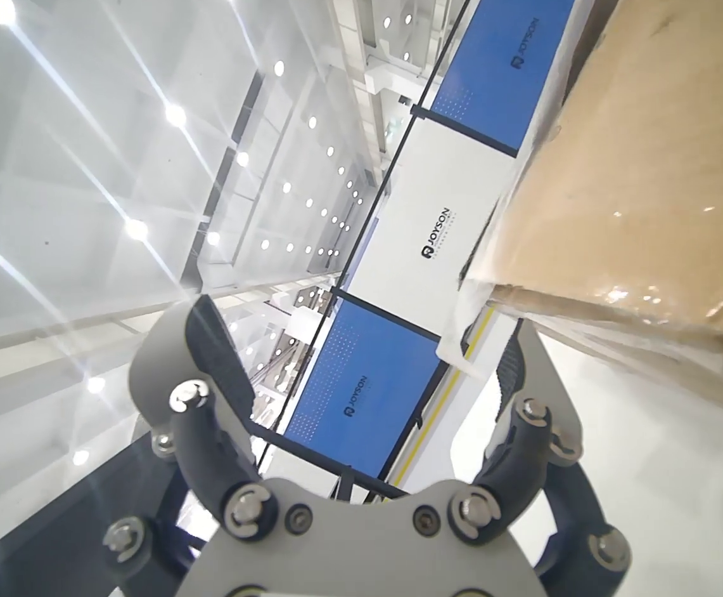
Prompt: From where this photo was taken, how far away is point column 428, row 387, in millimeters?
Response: Estimated at 2485 mm.

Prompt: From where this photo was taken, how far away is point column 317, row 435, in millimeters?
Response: Estimated at 2604 mm.

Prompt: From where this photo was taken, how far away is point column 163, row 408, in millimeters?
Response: Estimated at 77 mm.

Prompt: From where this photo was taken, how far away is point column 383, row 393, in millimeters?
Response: Estimated at 2518 mm.

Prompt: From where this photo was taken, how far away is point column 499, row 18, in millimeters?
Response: Estimated at 2064 mm.

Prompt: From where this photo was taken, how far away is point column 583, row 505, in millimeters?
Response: Estimated at 69 mm.

